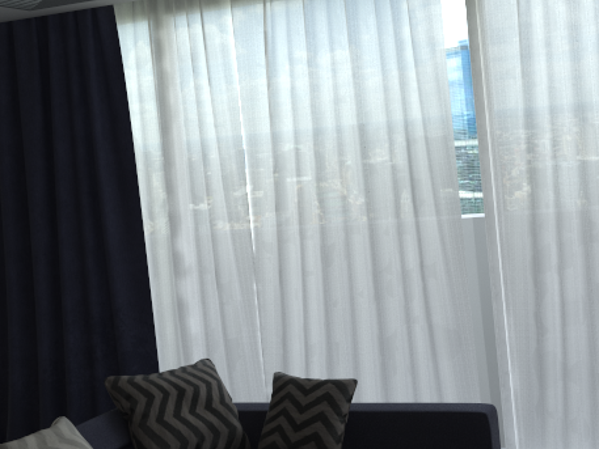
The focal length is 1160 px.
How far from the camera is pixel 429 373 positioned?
5.77 meters

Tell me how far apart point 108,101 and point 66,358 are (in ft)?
4.68

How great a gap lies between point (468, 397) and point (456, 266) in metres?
0.63

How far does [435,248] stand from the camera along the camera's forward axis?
18.7 ft

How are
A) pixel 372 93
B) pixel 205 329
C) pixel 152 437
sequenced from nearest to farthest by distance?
pixel 152 437
pixel 372 93
pixel 205 329

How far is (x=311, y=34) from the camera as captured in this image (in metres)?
5.77

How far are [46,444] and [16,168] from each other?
2482 millimetres

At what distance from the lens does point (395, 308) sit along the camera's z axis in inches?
229

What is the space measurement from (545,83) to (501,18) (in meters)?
0.36

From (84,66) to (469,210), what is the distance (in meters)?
2.20

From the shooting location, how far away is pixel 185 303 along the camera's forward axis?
617 cm

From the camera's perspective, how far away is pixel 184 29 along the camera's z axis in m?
6.08

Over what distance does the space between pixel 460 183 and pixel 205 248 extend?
1.39 m

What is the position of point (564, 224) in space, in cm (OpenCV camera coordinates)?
(122, 0, 541)

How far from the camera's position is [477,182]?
5.69 m

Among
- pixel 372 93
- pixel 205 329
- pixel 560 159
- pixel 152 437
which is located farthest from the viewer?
pixel 205 329

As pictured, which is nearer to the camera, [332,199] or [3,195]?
[332,199]

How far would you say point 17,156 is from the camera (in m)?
6.46

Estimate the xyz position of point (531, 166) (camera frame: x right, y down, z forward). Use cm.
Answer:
(106, -27, 537)

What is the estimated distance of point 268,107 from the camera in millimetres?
5975

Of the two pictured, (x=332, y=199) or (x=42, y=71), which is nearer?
(x=332, y=199)

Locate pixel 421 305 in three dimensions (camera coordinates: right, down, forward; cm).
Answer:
(60, 40, 576)
